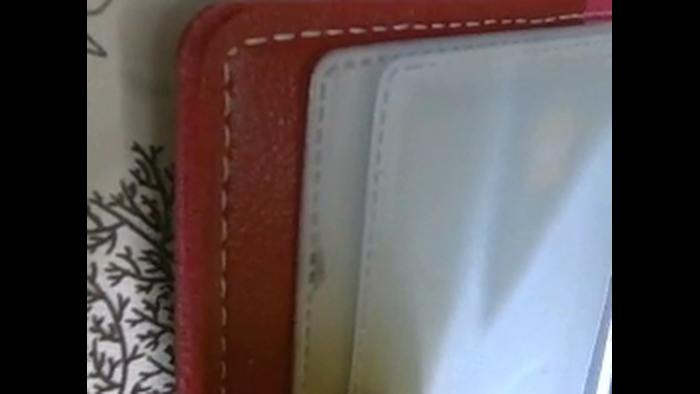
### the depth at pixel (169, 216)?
0.074 m

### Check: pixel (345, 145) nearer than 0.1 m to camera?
yes

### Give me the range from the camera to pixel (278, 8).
0.069 m

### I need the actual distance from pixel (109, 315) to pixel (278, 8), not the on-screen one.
0.032 m

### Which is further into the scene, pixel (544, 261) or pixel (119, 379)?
pixel (544, 261)

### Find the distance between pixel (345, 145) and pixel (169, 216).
0.018 m

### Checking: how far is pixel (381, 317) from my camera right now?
0.090 m

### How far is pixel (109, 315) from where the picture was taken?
0.074 m

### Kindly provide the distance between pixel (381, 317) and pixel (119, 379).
0.029 m

